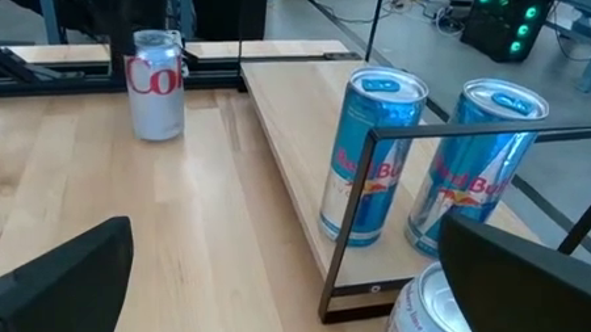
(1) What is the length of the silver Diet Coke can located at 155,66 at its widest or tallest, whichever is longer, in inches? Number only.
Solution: 5.1
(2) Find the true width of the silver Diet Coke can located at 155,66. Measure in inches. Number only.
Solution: 2.3
